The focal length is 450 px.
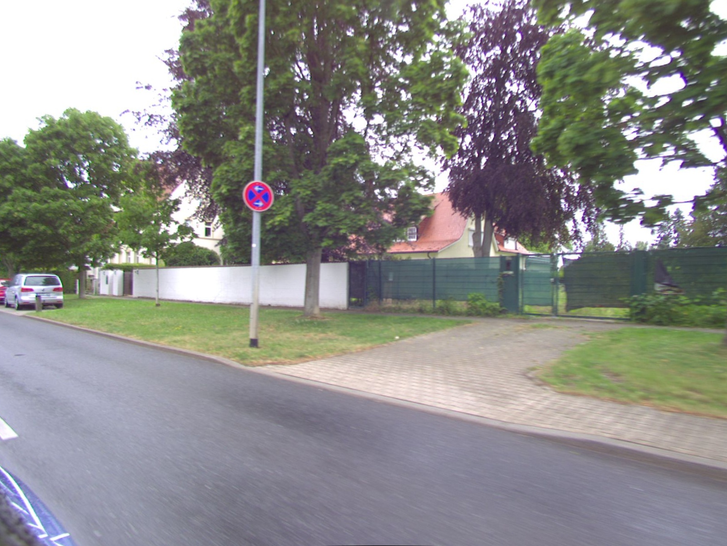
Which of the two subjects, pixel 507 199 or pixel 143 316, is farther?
pixel 507 199

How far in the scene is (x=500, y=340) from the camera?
358 inches

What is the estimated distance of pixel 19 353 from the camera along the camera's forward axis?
9630mm

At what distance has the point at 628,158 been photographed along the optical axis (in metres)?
6.65

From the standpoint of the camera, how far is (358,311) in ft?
59.8

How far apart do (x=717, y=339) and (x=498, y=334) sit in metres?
3.90

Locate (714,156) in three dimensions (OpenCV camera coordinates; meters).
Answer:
(4.92, -1.59, 6.15)

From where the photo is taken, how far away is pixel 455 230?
34850 mm

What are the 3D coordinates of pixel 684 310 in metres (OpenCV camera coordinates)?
(7.70, 0.88, 10.53)

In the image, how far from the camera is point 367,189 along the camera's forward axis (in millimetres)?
10881

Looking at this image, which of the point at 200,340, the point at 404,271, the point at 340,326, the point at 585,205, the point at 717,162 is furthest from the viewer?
the point at 585,205

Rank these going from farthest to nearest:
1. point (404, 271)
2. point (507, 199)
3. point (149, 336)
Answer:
point (507, 199) > point (404, 271) > point (149, 336)

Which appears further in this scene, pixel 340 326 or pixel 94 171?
pixel 94 171

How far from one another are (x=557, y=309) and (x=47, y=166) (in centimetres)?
2669

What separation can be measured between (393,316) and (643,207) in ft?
31.3

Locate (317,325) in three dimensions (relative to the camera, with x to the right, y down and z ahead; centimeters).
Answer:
(-124, 140, 1261)

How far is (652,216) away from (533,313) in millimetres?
7699

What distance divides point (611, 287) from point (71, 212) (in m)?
25.8

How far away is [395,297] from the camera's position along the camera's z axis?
16861 millimetres

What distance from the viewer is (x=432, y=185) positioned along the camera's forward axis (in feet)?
40.8

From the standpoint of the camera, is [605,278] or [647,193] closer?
[647,193]

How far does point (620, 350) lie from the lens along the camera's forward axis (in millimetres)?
7450

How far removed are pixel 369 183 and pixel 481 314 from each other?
5.91 meters
